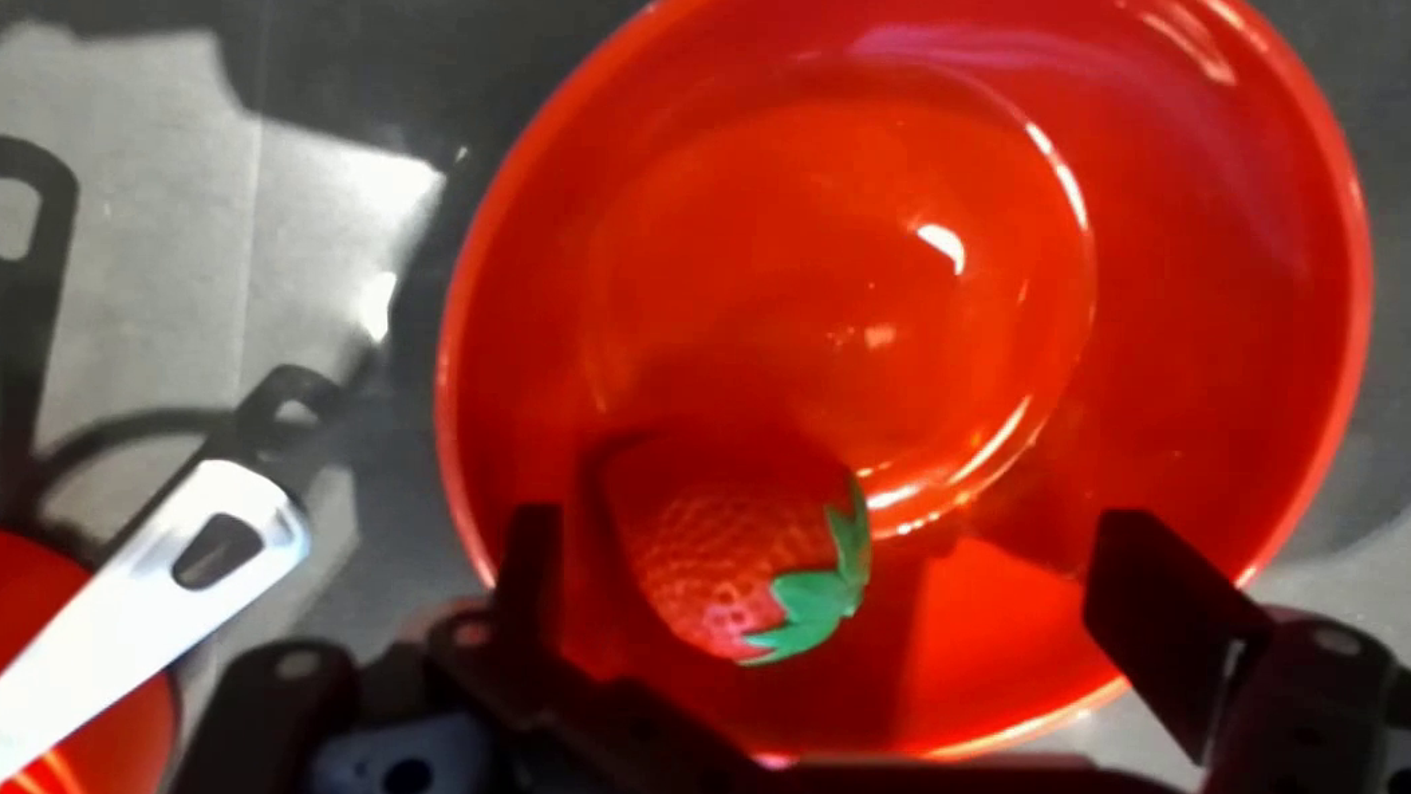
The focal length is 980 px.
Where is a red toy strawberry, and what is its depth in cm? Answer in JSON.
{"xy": [730, 549], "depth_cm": 16.8}
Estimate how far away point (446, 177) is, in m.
0.183
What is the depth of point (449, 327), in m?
0.141
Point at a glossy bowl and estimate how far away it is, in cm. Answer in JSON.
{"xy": [1213, 307], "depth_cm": 17.1}
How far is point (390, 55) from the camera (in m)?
0.175
